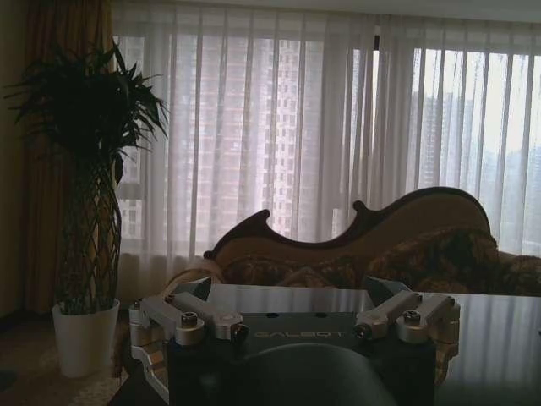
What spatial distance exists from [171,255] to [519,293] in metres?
2.127

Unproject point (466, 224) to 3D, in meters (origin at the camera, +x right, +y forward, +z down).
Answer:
(1.115, 1.895, 0.096)

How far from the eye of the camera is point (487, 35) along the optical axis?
99.68 inches

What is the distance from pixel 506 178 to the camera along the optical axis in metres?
2.568

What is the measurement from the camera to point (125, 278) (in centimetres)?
253.2

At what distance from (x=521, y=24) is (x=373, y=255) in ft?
7.410

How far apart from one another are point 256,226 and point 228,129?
90.3 centimetres

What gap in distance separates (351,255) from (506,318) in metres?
1.207

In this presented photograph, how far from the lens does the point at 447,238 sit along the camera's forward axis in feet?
5.561

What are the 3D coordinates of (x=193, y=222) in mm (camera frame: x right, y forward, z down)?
(-583, 2490, 112)

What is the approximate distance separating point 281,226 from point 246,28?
1.487m

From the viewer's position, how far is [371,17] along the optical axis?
8.152 feet

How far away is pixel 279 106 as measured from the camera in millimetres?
2482

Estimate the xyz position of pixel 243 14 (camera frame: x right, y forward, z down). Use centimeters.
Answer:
(-20.8, 244.1, -142.3)

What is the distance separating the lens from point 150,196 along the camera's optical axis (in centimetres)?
250.1

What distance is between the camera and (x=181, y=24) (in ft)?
7.978

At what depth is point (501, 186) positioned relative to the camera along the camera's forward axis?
2.561 meters

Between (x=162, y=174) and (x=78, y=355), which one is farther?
(x=162, y=174)

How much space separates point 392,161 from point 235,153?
3.937 feet
